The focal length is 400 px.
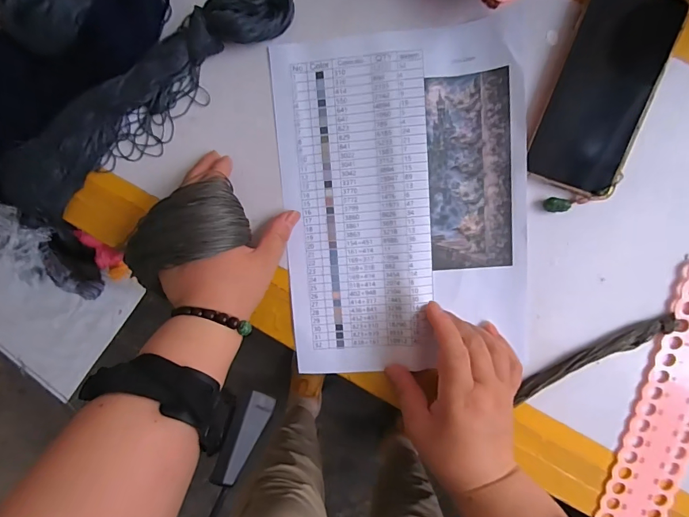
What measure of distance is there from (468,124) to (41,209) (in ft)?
1.31

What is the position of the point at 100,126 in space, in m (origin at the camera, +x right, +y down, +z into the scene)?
(-0.219, -0.118, 0.347)

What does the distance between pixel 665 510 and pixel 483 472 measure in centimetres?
20.7

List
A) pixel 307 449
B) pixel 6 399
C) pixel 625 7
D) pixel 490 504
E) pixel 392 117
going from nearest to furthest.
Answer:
pixel 490 504
pixel 392 117
pixel 625 7
pixel 307 449
pixel 6 399

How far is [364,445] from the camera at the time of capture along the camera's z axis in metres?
1.17

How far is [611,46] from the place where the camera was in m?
0.49

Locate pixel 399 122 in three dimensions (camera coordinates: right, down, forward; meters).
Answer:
(0.046, -0.116, 0.351)

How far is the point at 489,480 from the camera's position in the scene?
1.022 ft

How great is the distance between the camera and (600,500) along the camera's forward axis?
38.3cm

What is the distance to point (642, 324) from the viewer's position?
363 millimetres

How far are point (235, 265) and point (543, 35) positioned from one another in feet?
1.04

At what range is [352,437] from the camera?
3.810 feet

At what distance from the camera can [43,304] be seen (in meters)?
1.03

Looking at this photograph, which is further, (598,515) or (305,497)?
(305,497)

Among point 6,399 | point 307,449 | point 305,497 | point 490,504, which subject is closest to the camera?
point 490,504

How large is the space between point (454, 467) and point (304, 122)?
1.008 ft

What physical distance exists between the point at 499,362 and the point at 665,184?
209 millimetres

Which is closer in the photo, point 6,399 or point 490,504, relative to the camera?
point 490,504

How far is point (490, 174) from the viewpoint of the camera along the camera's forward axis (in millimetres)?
357

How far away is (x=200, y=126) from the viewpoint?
1.173 ft

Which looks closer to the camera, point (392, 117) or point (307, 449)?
point (392, 117)

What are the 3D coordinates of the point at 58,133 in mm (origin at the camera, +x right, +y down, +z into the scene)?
(-256, -111, 343)

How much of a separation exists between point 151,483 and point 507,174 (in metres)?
0.35
